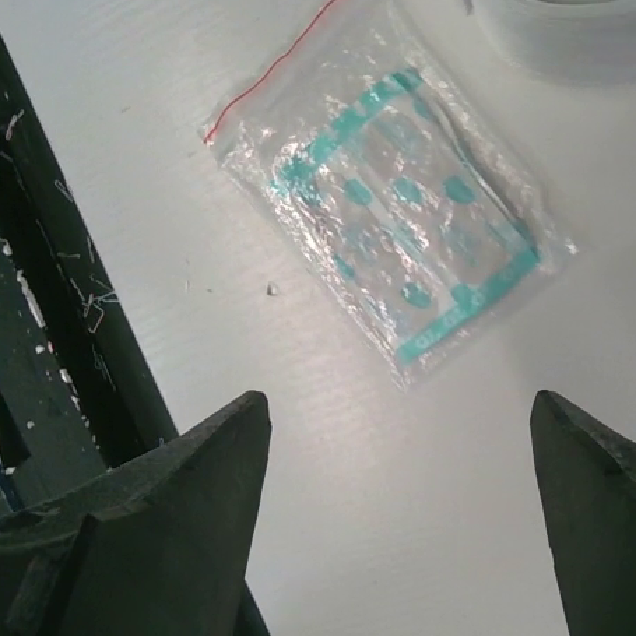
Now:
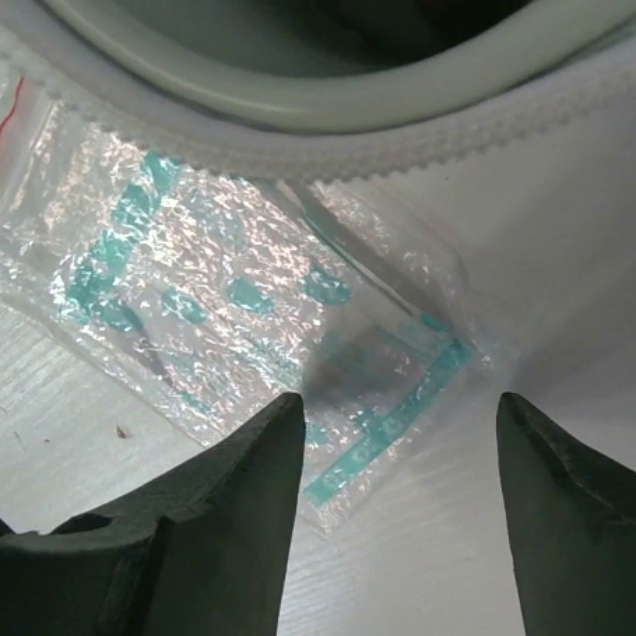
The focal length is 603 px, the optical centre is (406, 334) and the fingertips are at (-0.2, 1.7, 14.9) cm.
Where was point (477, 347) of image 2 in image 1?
[547, 252]
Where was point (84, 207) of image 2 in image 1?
[315, 115]
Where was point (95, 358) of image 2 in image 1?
[284, 224]
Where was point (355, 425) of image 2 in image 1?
[452, 295]
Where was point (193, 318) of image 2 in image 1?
[363, 201]
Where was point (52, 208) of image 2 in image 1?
[293, 112]
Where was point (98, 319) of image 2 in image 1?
[296, 195]
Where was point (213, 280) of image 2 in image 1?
[385, 175]
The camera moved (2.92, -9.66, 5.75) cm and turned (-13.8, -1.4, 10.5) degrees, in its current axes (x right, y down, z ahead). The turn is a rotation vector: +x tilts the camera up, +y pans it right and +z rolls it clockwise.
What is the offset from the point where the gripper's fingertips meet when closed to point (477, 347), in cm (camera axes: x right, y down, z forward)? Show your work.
Match in image 1: (547, 252)
Lens distortion: small
With the camera's turn undone = (547, 252) rotated by (13.8, 1.4, -10.5) degrees = (541, 67)
Parallax in y = 67 - 347 = -280 px
Pixels from centre = 67 - 334 = -267 px
Depth = (focal length · move down - pixels from centre · move ahead) / parallax = (603 · (-9.66) - (-267) · 5.75) / (-280) = (-5824.98 - (-1535.25)) / (-280) = -4289.73 / (-280) = 15.3 cm
Right of the camera = (x - centre x) · depth / focal length = (477 - 406) · 15.3 / 603 = 1.8 cm
Down from the camera = (y - centre y) · depth / focal length = (347 - 334) · 15.3 / 603 = 0.3 cm
From the fingertips = (right, down, depth) - fingertips = (1.8, 0.3, 15.3) - (-0.2, 1.7, 14.9) = (2.0, -1.4, 0.4) cm
Is that point where the fingertips would close? maybe
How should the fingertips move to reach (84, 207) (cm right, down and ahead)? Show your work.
Match in image 1: (315, 115)
Lens distortion: small
With the camera's turn undone = (315, 115) rotated by (13.8, 1.4, -10.5) degrees = (262, -44)
Parallax in y = -44 - 207 = -251 px
Pixels from centre = -44 - 334 = -378 px
Depth = (focal length · move down - pixels from centre · move ahead) / parallax = (603 · (-9.66) - (-378) · 5.75) / (-251) = (-5824.98 - (-2173.5)) / (-251) = -3651.48 / (-251) = 14.5 cm
Right of the camera = (x - centre x) · depth / focal length = (84 - 406) · 14.5 / 603 = -7.7 cm
Down from the camera = (y - centre y) · depth / focal length = (207 - 334) · 14.5 / 603 = -3.1 cm
From the fingertips = (right, down, depth) - fingertips = (-7.7, -3.1, 14.5) - (-0.2, 1.7, 14.9) = (-7.5, -4.8, -0.4) cm
Is that point where the fingertips would close? no
